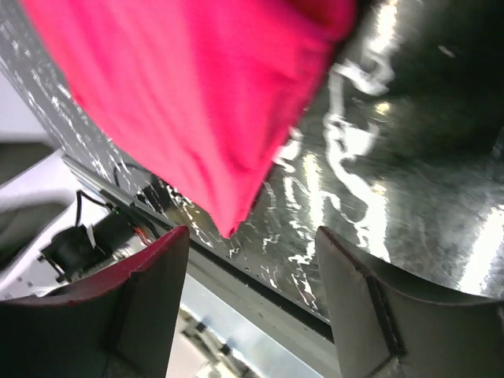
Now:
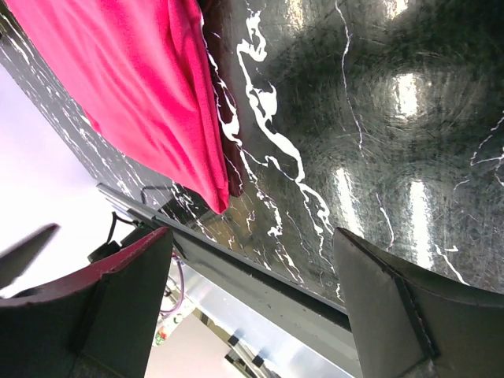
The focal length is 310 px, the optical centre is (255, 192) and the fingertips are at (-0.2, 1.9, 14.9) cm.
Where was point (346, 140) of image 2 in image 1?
[454, 201]
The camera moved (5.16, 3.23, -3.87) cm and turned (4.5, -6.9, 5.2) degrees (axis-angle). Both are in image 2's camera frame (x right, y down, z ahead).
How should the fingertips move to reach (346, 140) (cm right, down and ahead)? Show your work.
In image 1: (454, 201)
Lens distortion: small
Corrected for the turn = (454, 201) rotated by (-4.5, 6.9, -5.2) degrees = (513, 206)
Parallax in x = 513 - 346 = 167 px
Pixels from centre = 513 - 255 = 258 px
Depth = (focal length * move right - pixels from centre * move ahead) / parallax = (310 * 5.16 - 258 * (-3.87)) / 167 = (1599.6 - (-998.46)) / 167 = 2598.06 / 167 = 15.6 cm
Right of the camera = (x - centre x) * depth / focal length = (346 - 255) * 15.6 / 310 = 4.6 cm
Down from the camera = (y - centre y) * depth / focal length = (140 - 192) * 15.6 / 310 = -2.6 cm
Offset = (right, down, depth) - fingertips = (4.6, -2.6, 15.6) - (-0.2, 1.9, 14.9) = (4.8, -4.5, 0.7) cm
Between the fingers? no
